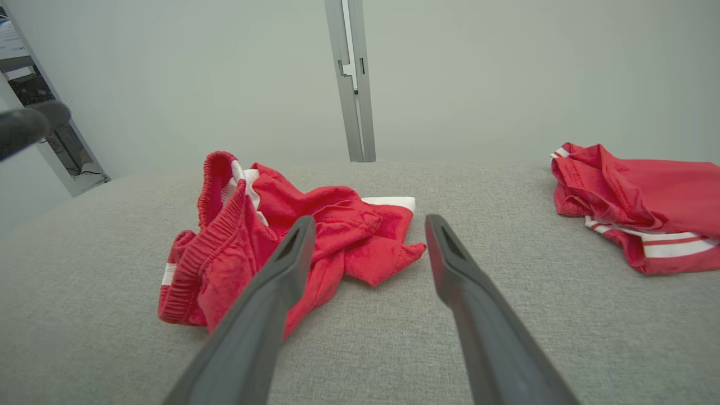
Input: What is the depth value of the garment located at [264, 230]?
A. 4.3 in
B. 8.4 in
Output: B. 8.4 in
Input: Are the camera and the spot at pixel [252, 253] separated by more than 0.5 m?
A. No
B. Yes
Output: A. No
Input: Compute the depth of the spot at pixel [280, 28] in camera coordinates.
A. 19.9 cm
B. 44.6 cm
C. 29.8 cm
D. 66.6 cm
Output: D. 66.6 cm
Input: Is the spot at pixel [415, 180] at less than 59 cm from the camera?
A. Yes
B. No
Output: A. Yes
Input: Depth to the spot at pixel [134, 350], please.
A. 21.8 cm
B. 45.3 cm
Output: A. 21.8 cm
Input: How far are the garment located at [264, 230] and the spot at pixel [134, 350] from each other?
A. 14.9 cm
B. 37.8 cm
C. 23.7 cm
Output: A. 14.9 cm
